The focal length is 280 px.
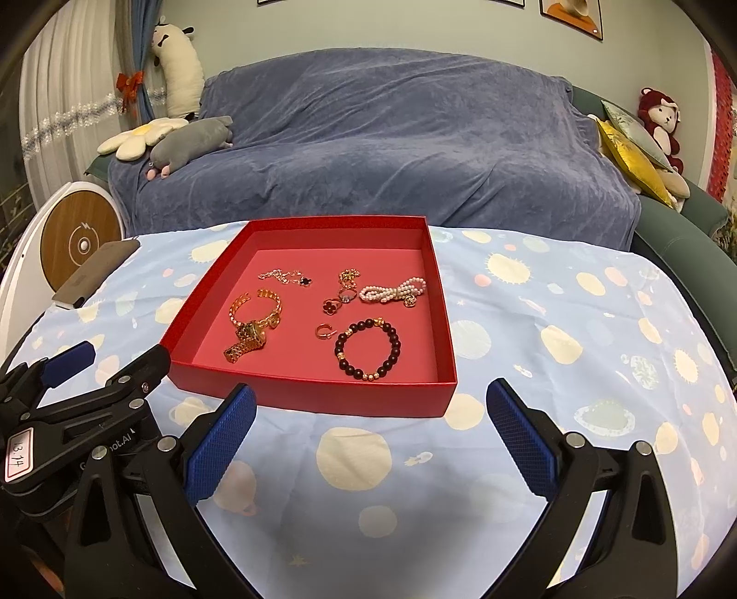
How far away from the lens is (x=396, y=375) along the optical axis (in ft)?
0.756

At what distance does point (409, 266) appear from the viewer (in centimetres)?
34.6

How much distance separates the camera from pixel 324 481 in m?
0.164

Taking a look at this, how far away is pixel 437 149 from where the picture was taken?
2.777ft

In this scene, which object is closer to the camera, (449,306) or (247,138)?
(449,306)

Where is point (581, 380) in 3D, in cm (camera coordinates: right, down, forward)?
(20.3, 7.8, 20.6)

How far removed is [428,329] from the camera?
10.52 inches

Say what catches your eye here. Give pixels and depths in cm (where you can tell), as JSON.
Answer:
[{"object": "pearl bracelet", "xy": [394, 290]}, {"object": "small gold ear cuff", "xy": [324, 331], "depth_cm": 27.2}, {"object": "black clover", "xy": [286, 277], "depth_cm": 33.8}, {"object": "gold watch", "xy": [251, 327], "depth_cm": 25.6}, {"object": "dark phone", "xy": [95, 274]}, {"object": "dark bead bracelet", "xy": [367, 348]}]

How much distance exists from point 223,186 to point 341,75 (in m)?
0.747

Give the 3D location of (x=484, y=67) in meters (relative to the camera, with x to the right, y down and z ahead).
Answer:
(0.580, -1.157, 0.971)

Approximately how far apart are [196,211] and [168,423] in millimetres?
933

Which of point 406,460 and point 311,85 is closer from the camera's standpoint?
point 406,460

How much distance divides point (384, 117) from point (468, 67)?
0.564 m

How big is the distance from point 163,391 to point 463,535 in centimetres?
27.7

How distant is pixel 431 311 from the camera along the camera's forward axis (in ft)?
0.896

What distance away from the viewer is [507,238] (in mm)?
410

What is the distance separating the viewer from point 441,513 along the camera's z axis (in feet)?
0.469

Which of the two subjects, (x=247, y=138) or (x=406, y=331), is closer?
(x=406, y=331)
